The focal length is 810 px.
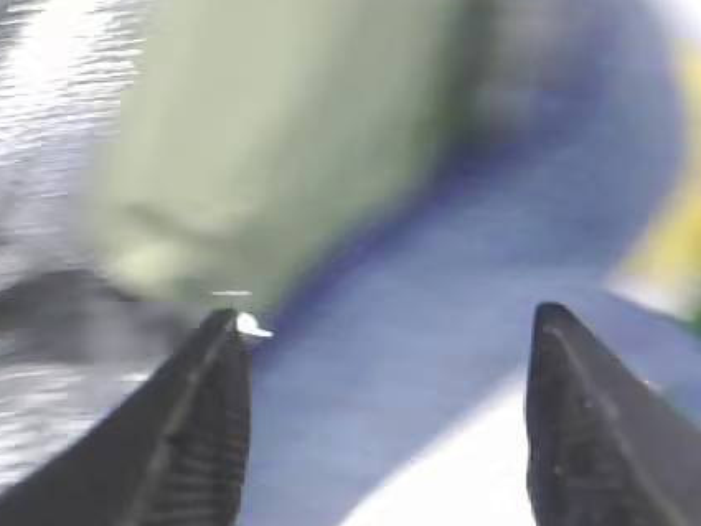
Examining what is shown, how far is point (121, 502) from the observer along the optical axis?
0.245 ft

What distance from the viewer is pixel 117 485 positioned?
77 millimetres

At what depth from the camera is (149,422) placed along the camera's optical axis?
8.8 cm

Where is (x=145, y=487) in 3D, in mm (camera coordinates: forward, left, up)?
(77, 18, -20)

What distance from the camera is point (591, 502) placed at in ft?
0.29

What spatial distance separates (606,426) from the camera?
0.279ft

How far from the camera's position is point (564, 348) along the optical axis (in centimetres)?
10.1

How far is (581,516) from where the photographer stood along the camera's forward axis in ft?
0.30

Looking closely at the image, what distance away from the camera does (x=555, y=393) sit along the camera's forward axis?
0.326 feet

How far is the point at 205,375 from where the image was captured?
0.321 feet
